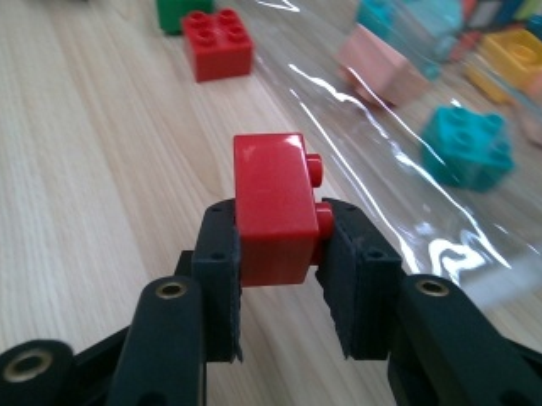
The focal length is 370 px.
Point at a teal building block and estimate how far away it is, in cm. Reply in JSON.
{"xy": [466, 149], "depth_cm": 15.9}
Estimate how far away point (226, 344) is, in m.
0.074
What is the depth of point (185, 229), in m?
0.150
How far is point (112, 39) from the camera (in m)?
0.212
